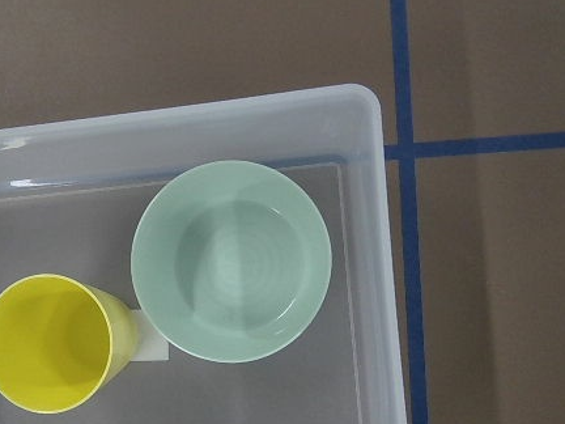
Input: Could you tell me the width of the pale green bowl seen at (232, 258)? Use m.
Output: 0.120 m
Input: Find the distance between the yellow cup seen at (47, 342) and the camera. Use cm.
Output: 39.4 cm
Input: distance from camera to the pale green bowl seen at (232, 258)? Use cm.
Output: 40.2 cm
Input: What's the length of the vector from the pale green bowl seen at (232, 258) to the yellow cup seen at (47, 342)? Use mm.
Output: 132 mm
